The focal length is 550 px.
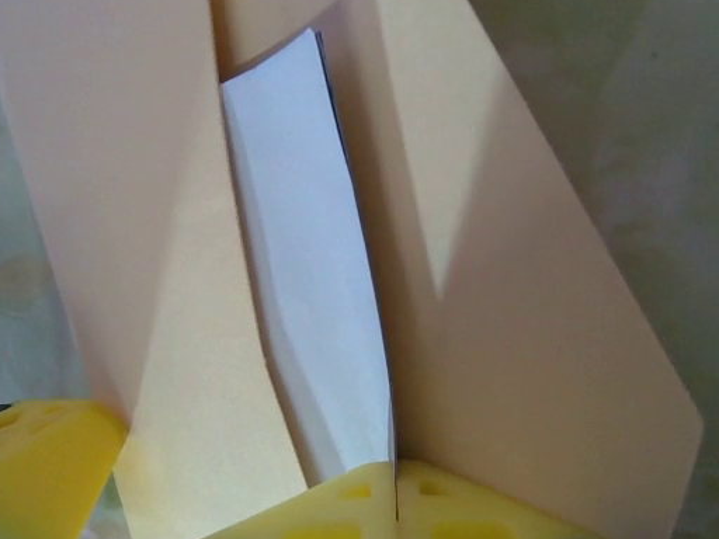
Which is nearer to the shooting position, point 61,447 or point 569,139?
point 569,139

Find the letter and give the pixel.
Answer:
(305, 244)

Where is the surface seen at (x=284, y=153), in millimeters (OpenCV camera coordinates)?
(-12, -19, 92)

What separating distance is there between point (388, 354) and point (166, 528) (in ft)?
0.37

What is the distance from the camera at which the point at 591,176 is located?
66 millimetres

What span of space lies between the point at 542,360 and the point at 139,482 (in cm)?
13.8

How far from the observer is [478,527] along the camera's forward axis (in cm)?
7.0

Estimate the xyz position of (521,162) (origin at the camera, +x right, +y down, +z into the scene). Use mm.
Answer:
(20, -13, 68)

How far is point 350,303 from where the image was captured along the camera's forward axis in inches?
3.53

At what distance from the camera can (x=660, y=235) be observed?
0.06 metres

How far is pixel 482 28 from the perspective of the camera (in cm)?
6.9

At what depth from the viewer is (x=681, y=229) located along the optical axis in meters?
0.06

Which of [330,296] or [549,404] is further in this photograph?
[330,296]

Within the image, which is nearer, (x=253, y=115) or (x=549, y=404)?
(x=549, y=404)

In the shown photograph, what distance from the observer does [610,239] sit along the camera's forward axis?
6.6 centimetres

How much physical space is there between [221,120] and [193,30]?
0.02 m

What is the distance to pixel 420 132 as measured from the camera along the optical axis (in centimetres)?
7.6
